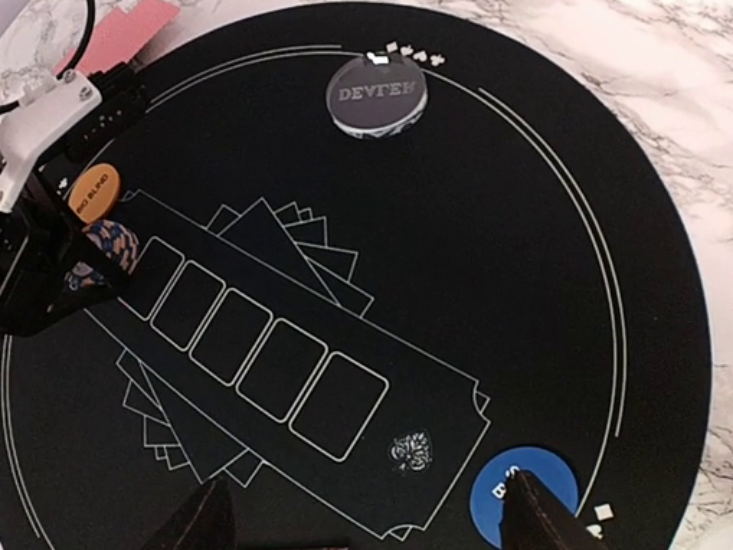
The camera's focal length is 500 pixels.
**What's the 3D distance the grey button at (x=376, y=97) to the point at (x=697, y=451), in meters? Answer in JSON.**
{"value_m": 0.255}

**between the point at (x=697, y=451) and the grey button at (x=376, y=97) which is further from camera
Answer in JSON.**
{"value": "grey button at (x=376, y=97)"}

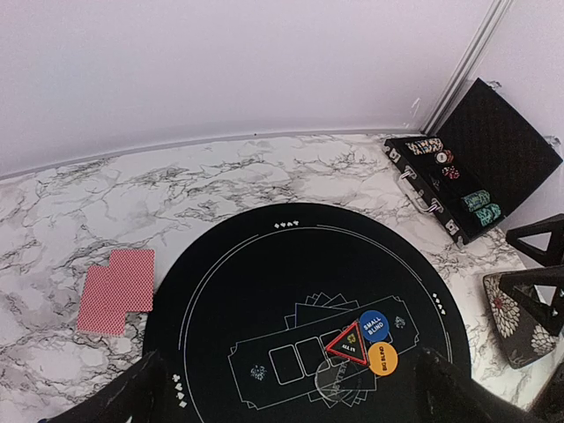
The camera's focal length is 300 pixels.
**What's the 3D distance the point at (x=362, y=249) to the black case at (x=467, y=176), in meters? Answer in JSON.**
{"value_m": 0.413}

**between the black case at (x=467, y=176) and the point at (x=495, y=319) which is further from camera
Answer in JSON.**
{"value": "black case at (x=467, y=176)"}

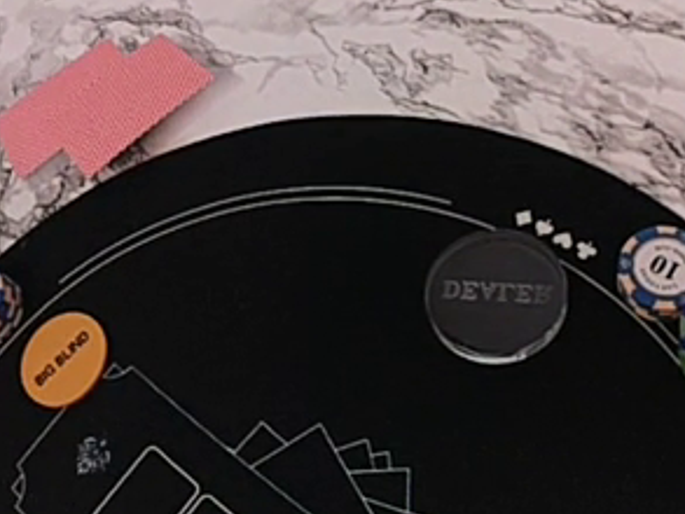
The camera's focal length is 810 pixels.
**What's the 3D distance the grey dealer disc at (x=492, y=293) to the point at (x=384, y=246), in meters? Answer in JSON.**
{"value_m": 0.058}

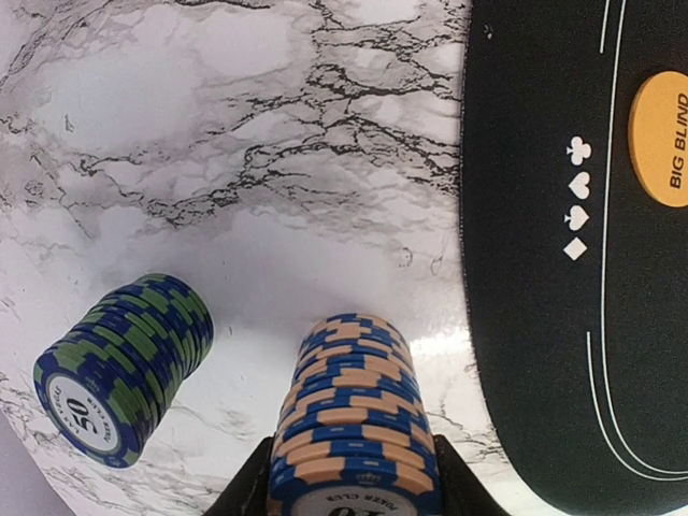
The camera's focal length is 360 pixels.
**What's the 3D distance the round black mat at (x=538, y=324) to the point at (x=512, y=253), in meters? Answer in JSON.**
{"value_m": 0.029}

